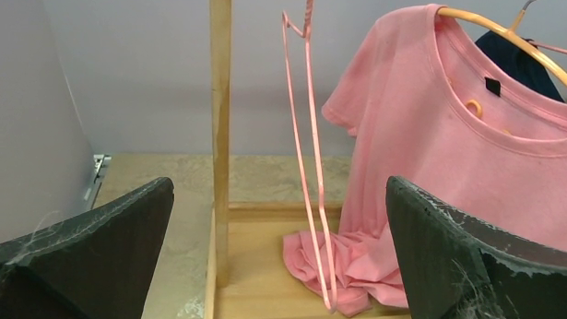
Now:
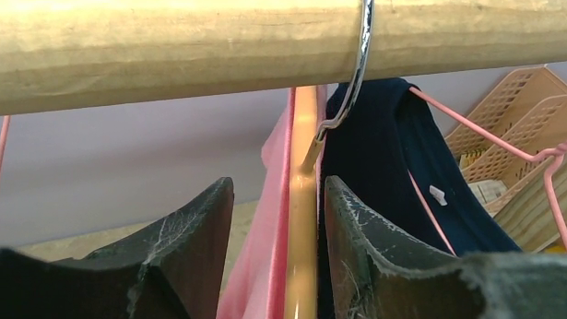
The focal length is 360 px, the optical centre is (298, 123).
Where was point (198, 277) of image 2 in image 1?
on the gripper
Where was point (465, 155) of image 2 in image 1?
hidden
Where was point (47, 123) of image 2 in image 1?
[258, 58]
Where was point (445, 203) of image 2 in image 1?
hidden
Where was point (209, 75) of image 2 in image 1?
out of view
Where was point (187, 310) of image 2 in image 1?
on the gripper
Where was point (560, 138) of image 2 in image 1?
out of view
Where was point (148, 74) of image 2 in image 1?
out of view
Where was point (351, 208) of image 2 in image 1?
on the gripper
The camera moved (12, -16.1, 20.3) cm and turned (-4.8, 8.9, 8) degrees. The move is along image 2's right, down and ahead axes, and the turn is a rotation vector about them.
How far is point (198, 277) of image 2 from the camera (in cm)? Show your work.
Match in image 1: it moves with the camera, so can't triangulate
Depth by eye: about 9.7 cm
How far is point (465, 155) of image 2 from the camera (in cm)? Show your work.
Match in image 1: hidden, so can't triangulate
Depth by eye: about 78.3 cm
